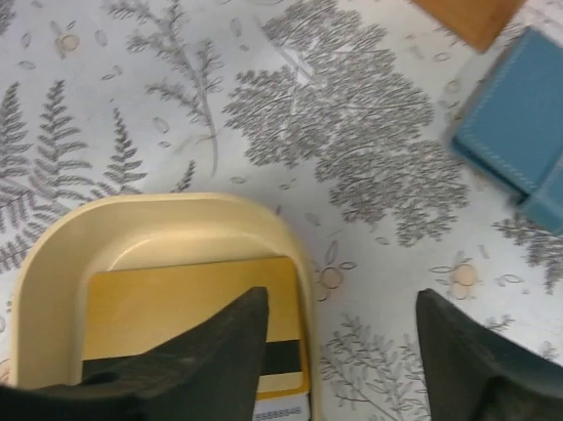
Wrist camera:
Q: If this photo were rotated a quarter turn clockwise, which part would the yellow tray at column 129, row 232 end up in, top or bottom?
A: top
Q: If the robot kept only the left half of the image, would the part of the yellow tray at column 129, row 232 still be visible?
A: yes
